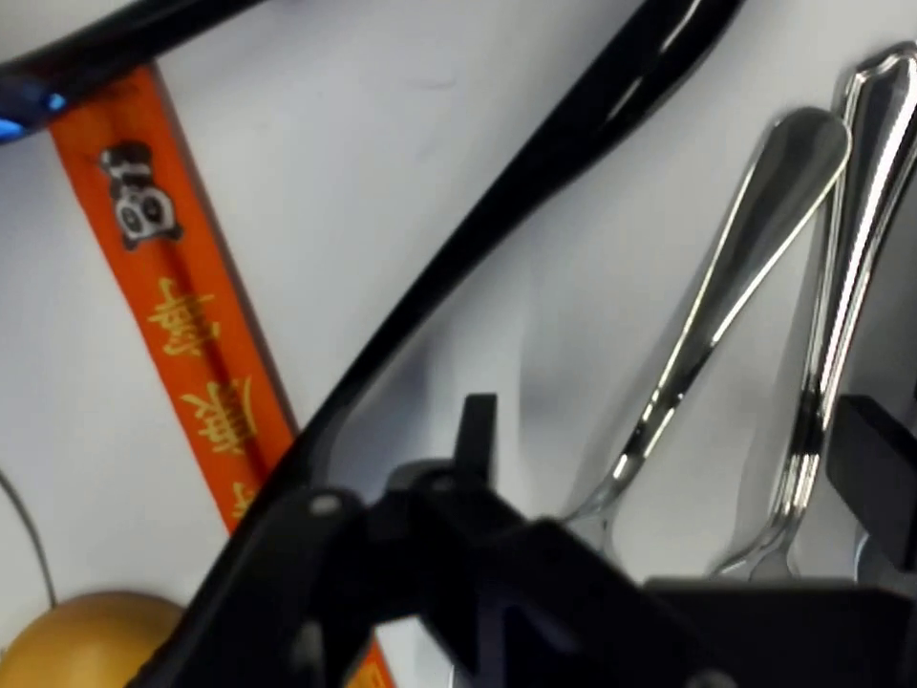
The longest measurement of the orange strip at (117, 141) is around 4.0 inches.
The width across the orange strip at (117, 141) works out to 1.0 inches.
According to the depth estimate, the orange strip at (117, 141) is 6.5 inches from the camera.
